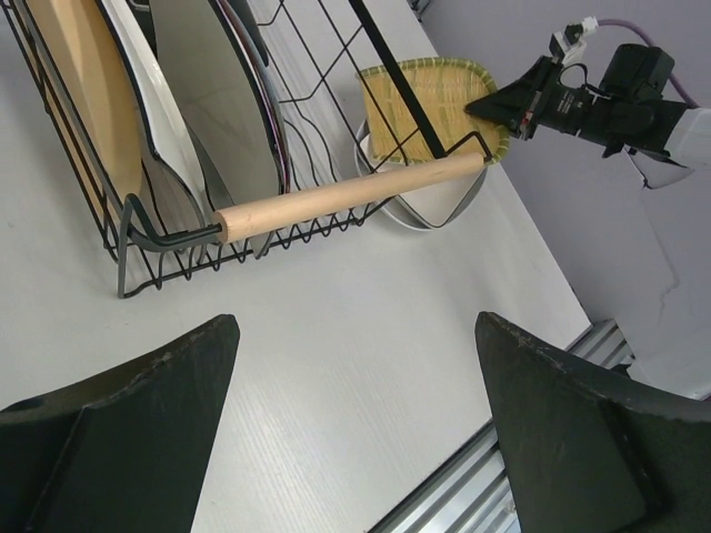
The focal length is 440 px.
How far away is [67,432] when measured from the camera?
0.208 feet

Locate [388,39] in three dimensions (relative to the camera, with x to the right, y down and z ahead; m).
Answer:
(0.049, -0.391, 0.732)

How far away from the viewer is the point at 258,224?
9.39 inches

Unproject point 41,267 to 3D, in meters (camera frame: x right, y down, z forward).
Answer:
(-0.253, -0.002, 0.342)

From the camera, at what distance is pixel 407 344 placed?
0.511 metres

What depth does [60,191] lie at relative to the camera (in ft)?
1.212

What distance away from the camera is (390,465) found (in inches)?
17.43

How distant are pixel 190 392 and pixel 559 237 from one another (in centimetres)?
82.6

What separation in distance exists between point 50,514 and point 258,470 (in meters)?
0.340

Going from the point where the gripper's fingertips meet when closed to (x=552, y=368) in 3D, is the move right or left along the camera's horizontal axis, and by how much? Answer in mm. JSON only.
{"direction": "right", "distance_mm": 44}

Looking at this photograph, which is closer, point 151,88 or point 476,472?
point 151,88

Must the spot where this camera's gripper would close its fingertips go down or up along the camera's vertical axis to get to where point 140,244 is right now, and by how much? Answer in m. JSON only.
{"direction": "up", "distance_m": 0.032}

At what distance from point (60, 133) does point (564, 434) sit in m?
0.449

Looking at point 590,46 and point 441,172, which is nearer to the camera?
point 441,172

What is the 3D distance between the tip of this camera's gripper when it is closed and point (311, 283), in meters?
0.325

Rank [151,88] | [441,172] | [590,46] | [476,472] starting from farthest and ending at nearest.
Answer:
[590,46] → [476,472] → [441,172] → [151,88]

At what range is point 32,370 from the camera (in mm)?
315

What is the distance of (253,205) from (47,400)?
0.170 meters

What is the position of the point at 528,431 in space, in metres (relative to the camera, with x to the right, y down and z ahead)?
(0.041, 0.039, 0.104)

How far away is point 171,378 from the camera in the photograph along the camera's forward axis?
0.098 metres

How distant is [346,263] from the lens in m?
0.504

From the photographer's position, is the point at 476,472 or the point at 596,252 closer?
the point at 476,472

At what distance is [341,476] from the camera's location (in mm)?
411

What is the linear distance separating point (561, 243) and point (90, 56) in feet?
2.602

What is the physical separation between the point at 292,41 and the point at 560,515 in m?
0.638

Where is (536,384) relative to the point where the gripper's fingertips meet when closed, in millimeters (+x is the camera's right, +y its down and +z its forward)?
(42, 9, -51)

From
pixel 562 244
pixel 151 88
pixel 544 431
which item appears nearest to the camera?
pixel 544 431
